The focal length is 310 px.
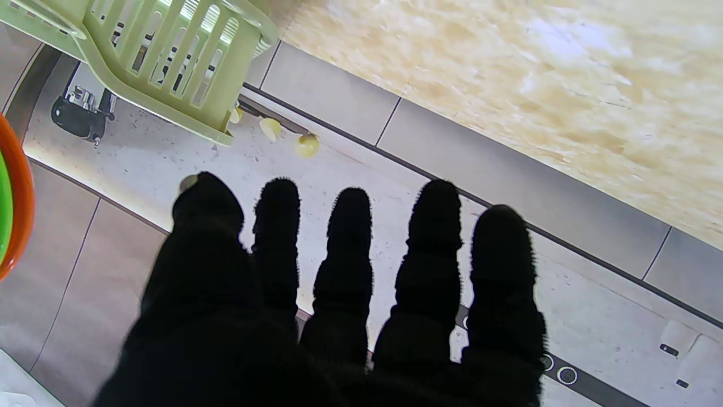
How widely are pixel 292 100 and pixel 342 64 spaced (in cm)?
11.0

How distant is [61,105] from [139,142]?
16.9cm

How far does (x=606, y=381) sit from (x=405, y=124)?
544 millimetres

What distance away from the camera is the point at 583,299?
1.658 feet

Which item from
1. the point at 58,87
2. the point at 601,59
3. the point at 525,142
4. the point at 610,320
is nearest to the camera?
the point at 601,59

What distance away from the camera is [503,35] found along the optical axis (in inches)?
9.60

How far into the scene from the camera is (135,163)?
23.63 inches

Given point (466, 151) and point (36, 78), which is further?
point (36, 78)

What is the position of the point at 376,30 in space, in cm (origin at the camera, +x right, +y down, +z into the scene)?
(3.6, -19.9, 34.0)

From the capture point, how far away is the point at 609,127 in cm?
28.9

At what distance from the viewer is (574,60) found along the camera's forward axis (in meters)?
0.23

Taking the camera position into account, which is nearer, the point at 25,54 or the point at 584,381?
the point at 584,381

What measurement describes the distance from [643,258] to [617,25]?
48.2cm

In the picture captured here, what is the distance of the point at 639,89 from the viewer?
0.22 m

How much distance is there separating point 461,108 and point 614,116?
183 mm

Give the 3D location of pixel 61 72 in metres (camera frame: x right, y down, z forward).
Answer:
(-0.548, -0.270, 0.588)

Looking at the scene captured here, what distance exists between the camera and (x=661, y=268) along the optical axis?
48.8 cm

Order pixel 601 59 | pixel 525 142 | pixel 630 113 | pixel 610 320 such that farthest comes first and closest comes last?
1. pixel 610 320
2. pixel 525 142
3. pixel 630 113
4. pixel 601 59

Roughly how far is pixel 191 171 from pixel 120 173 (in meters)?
0.15

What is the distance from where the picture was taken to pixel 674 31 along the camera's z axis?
16.8cm

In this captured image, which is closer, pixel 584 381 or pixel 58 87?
pixel 584 381

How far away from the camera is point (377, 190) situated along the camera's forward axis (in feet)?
1.77

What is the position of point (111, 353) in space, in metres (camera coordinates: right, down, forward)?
(-0.496, 0.305, 0.653)
